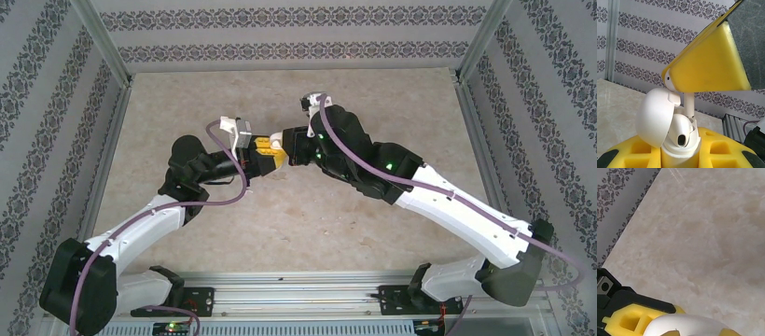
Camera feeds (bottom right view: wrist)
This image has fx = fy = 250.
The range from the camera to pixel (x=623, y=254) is 0.678 meters.
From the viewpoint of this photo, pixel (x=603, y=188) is 0.738 meters away.
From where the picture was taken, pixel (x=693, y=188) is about 0.675 meters away.
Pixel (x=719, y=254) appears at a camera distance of 0.523 meters.
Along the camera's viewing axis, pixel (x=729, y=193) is 0.598 meters out.
